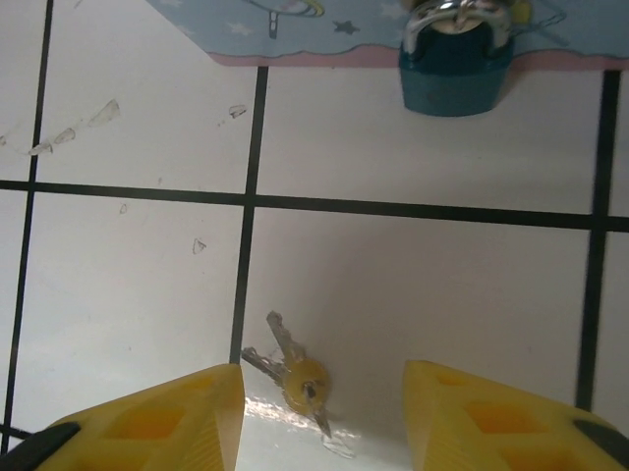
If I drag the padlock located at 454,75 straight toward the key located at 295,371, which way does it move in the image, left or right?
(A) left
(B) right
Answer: A
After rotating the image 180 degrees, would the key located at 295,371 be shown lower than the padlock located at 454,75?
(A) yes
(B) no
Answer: B
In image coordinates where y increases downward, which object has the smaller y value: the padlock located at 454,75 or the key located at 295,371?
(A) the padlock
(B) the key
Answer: A
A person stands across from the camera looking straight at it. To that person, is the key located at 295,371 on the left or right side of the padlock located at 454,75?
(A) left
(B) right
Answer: B
